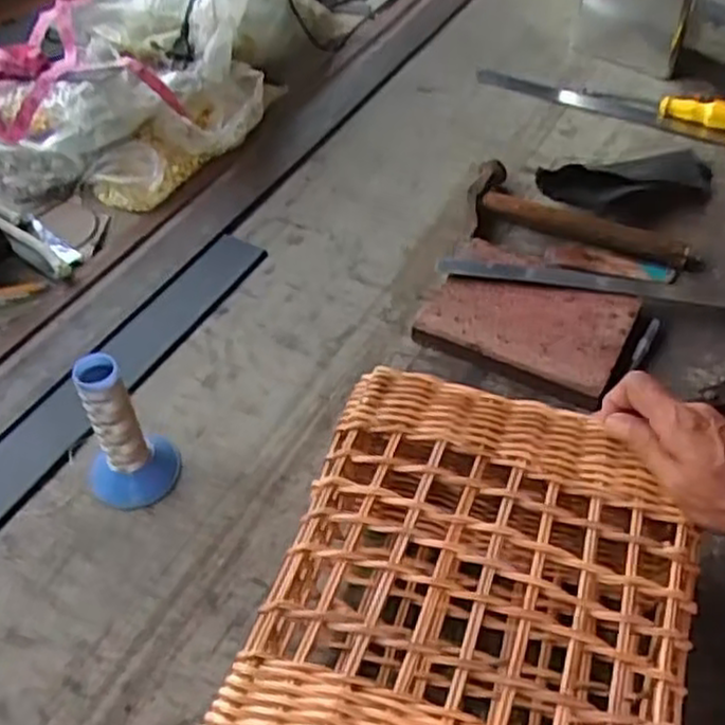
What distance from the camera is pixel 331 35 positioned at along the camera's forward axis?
1140 millimetres

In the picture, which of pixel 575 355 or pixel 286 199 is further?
pixel 286 199

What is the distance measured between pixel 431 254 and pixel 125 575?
1.388 feet

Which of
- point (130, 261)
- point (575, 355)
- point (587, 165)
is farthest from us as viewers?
point (587, 165)

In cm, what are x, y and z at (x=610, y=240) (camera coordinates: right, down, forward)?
(26.2, -12.9, 82.6)

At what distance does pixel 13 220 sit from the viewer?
865 millimetres

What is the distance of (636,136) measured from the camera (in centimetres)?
97.7

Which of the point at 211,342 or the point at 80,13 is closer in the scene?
the point at 211,342

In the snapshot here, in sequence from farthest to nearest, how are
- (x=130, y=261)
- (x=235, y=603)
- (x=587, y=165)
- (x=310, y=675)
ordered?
(x=587, y=165) → (x=130, y=261) → (x=235, y=603) → (x=310, y=675)

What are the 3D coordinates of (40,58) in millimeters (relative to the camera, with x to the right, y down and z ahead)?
(-364, -347, 941)

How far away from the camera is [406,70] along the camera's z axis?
40.54 inches

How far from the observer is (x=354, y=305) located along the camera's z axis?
79.1cm

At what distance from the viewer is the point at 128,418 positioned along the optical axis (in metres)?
0.60

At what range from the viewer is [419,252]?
0.83 meters

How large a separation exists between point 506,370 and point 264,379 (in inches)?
8.61

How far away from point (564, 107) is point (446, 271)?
1.257 ft

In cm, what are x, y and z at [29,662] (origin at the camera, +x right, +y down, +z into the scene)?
(-22.7, 20.5, 57.5)

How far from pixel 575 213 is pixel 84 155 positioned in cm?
54.3

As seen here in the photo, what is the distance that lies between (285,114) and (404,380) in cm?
56.2

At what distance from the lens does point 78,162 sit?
0.91 m

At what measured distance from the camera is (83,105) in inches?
34.13

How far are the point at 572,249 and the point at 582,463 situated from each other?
37.4cm

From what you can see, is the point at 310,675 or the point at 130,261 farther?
the point at 130,261
